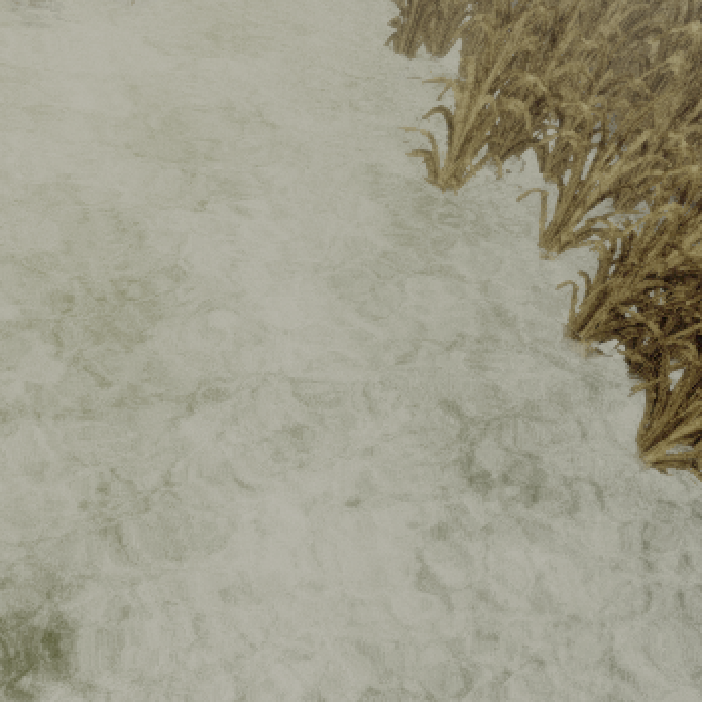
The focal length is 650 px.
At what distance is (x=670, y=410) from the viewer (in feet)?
14.0

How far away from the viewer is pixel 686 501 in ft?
15.2

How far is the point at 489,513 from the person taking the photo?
13.7 ft

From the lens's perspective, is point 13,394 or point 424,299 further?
point 424,299

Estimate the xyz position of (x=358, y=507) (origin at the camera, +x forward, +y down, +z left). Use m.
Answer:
(3.98, 0.90, -0.02)

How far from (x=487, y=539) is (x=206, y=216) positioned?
10.5ft

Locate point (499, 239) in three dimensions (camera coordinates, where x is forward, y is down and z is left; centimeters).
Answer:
(597, -104, -130)

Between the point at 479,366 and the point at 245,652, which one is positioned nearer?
the point at 245,652

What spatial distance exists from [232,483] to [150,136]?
140 inches

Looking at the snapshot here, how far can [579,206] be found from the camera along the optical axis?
5311mm

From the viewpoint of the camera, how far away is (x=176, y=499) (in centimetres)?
370

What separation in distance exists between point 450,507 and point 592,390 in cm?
162

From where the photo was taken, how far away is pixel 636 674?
3.82m

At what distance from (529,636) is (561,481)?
1.05m

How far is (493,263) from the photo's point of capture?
573 centimetres

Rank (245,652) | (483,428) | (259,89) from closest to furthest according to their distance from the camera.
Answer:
1. (245,652)
2. (483,428)
3. (259,89)

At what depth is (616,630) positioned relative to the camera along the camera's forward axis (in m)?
3.95

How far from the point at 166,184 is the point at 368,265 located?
1.89 meters

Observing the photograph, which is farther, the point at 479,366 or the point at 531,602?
the point at 479,366

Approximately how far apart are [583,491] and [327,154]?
146 inches

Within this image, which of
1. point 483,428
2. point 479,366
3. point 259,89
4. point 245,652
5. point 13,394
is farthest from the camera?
point 259,89

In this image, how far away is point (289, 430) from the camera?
164 inches

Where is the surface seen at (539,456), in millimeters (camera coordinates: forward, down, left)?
(4548, 667, -1206)
